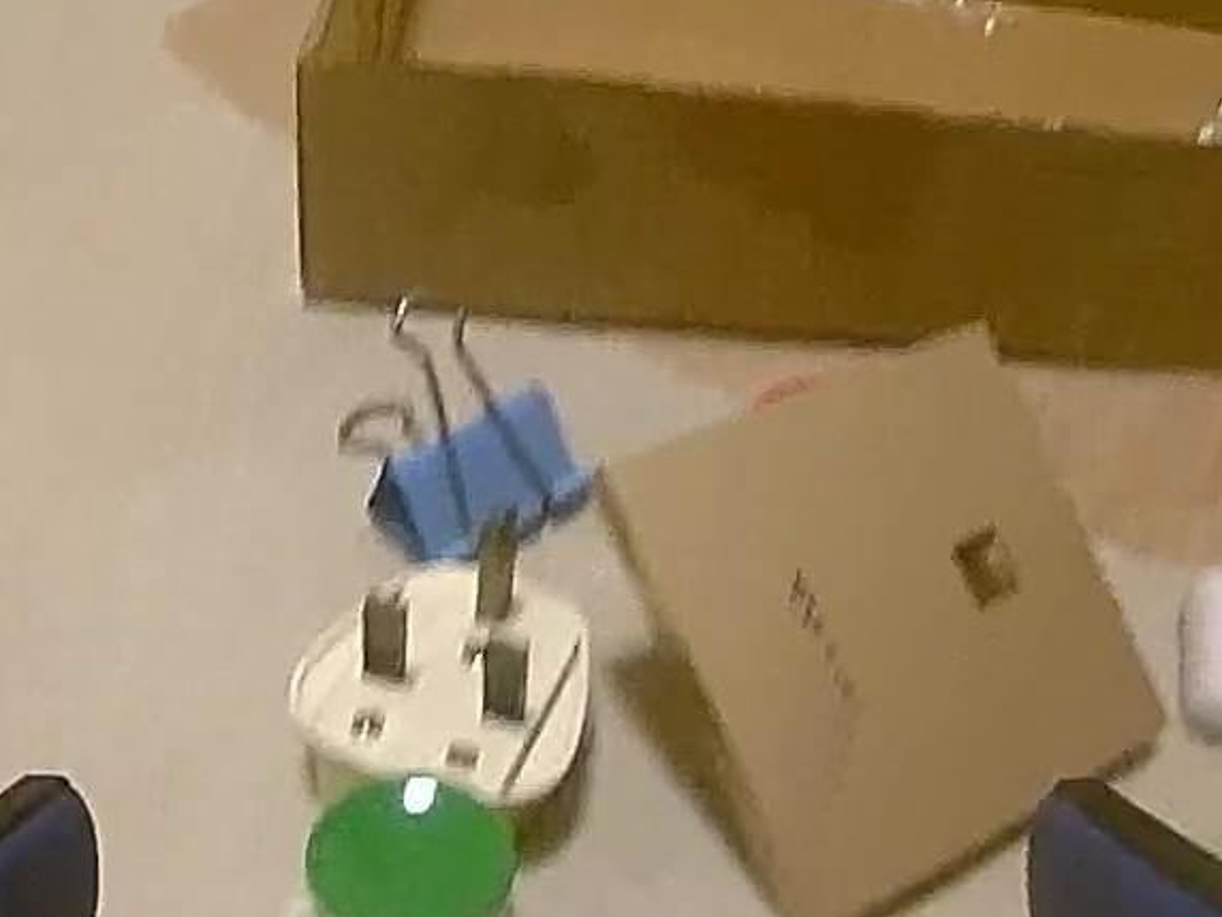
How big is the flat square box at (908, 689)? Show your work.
True size: about 8.9 cm
Edge pixels: (773, 393), (985, 856)
Apparent size = sqrt((985 - 773)^2 + (856 - 393)^2) = 509 px
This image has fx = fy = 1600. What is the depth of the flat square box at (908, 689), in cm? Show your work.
Depth = focal length * true size / apparent size = 1600 * 8.9 / 509 = 28.0 cm
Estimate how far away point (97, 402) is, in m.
0.343
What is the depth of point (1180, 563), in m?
0.328
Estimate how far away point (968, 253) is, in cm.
35.7
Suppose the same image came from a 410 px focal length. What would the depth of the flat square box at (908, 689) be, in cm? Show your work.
Depth = focal length * true size / apparent size = 410 * 8.9 / 509 = 7.2 cm
